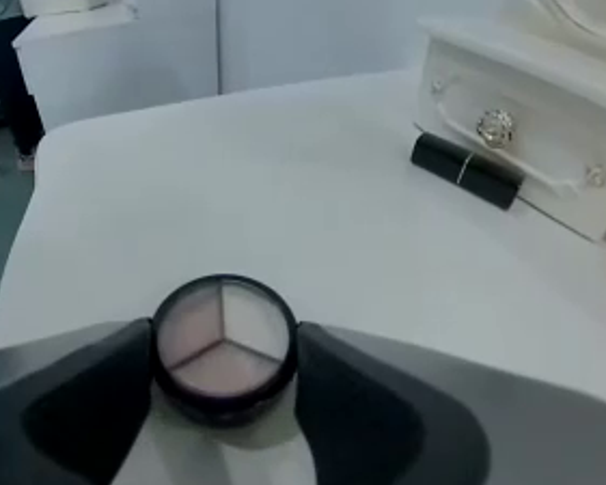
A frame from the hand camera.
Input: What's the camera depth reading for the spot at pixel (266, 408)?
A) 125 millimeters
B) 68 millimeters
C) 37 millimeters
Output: A) 125 millimeters
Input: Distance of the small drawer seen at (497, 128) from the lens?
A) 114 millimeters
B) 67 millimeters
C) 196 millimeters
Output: C) 196 millimeters
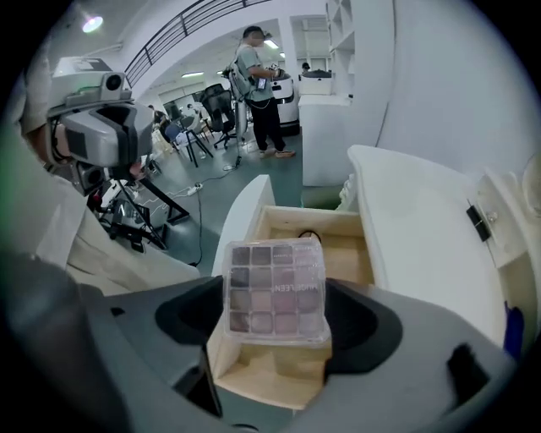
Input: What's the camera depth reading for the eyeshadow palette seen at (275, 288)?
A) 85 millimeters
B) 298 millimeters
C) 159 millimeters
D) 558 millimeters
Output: A) 85 millimeters
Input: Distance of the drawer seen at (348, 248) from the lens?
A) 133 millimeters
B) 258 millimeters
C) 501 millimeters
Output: B) 258 millimeters
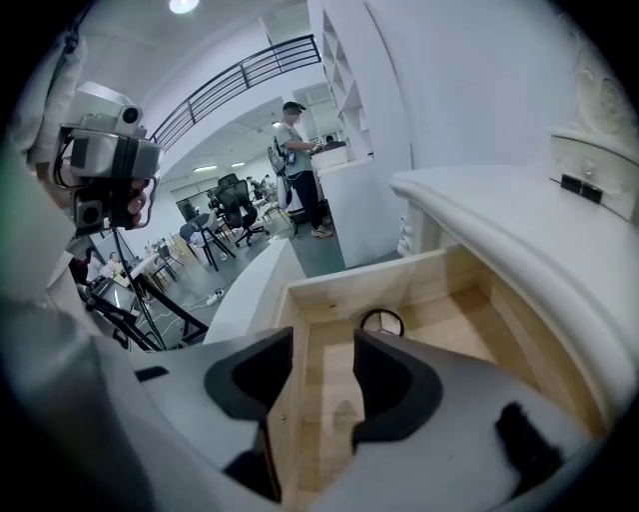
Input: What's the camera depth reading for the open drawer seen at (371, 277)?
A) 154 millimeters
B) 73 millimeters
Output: A) 154 millimeters
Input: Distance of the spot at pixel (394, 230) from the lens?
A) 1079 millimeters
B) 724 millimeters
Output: A) 1079 millimeters
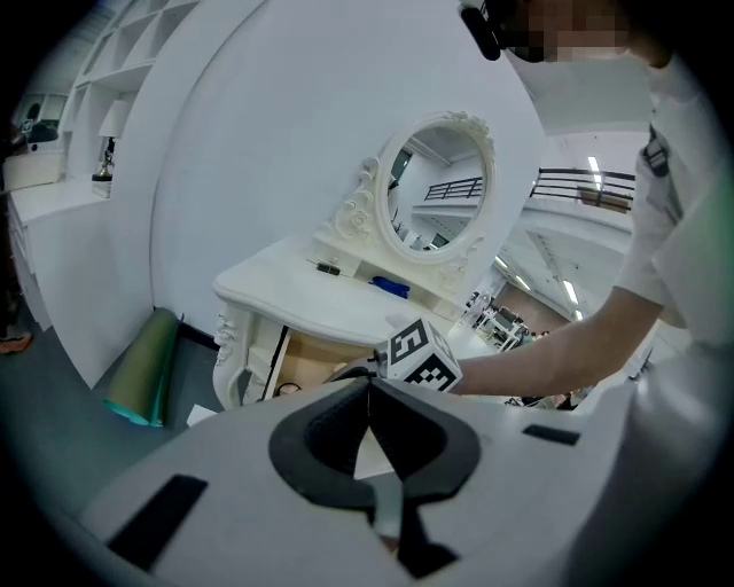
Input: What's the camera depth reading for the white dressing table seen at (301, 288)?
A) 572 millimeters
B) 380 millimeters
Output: B) 380 millimeters
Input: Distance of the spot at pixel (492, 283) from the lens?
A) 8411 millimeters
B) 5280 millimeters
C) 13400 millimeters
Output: B) 5280 millimeters
